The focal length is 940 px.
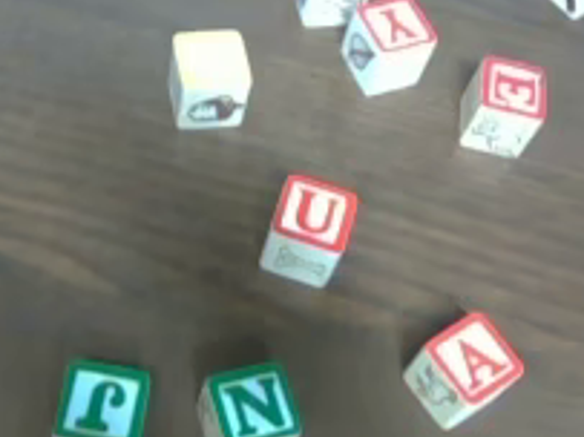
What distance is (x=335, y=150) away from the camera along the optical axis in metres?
0.436

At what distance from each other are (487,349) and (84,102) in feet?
0.679

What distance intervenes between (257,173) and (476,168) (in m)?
0.104

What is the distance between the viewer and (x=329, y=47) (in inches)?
18.43

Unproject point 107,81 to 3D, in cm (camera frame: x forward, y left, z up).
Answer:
(43.2, 8.5, 6.2)

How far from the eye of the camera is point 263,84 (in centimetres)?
44.9

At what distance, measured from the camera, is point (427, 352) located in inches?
14.12

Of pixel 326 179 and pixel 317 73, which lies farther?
pixel 317 73

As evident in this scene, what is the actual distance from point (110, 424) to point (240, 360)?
70 millimetres

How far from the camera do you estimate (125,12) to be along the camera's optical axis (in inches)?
17.94

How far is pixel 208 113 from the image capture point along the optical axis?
0.421m

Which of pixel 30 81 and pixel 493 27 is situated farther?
pixel 493 27

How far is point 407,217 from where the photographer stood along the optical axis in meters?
0.425

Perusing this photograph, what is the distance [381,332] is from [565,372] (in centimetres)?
8.1

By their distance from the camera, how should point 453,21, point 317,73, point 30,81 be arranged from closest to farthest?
point 30,81
point 317,73
point 453,21

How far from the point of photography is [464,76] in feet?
1.560

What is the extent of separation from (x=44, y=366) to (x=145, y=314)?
0.150 ft

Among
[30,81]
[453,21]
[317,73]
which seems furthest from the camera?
[453,21]

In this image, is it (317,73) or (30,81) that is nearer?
(30,81)

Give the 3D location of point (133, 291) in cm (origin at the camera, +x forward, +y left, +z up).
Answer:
(37.9, 6.5, -3.0)

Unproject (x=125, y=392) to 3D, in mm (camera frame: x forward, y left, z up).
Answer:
(325, 60, -62)

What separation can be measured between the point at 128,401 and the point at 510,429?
0.520 feet

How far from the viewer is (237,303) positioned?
0.386 m
